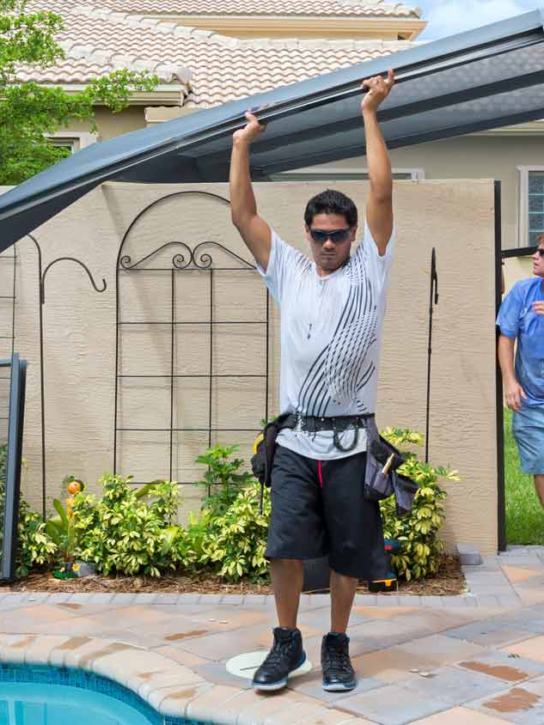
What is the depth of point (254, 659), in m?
4.213
